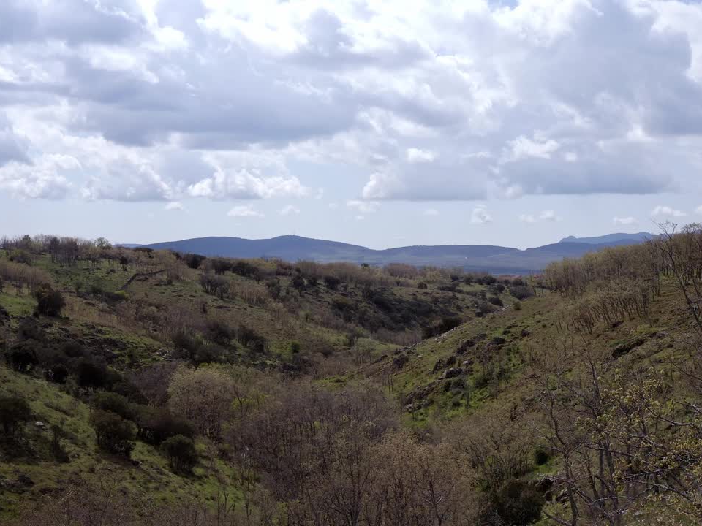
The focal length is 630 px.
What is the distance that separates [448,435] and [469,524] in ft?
47.9

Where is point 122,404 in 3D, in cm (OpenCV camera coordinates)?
(-2027, 1262, 5800)

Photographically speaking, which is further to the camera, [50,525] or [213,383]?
[213,383]

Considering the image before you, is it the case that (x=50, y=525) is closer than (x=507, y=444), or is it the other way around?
(x=50, y=525)

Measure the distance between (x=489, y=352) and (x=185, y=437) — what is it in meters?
34.3

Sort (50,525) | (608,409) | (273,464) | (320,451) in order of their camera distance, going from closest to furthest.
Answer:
(608,409), (50,525), (320,451), (273,464)

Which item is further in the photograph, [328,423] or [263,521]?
[328,423]

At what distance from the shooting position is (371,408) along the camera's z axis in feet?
179

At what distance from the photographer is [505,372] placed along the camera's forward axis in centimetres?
6444

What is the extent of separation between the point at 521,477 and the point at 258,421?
23.8m

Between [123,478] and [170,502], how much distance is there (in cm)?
388

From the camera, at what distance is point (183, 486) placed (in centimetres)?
4906

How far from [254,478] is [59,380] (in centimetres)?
2396

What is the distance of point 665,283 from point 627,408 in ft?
185

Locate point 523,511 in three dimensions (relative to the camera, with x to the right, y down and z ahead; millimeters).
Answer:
(9742, 14019, 35108)

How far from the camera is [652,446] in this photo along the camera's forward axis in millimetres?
14429

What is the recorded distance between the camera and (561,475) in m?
35.7

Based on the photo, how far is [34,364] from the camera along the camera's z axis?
65.0 meters

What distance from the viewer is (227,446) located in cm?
6077

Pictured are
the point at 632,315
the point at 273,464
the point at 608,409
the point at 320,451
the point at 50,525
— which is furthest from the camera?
the point at 632,315

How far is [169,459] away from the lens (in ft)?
174

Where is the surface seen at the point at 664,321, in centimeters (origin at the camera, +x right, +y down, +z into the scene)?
(2797, 526, 5486)

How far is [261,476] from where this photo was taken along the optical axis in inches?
2162
